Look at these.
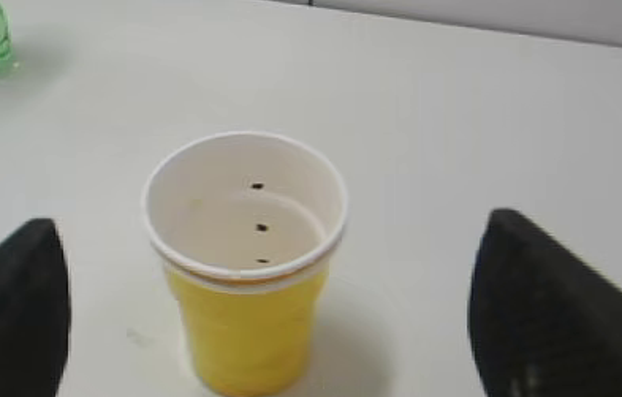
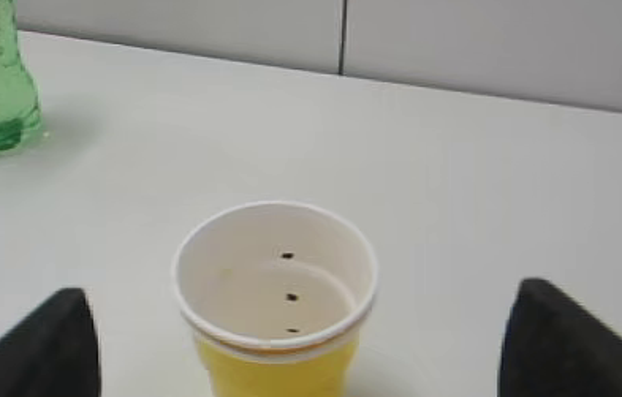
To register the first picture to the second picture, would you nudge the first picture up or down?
Down

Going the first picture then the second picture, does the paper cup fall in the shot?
Yes

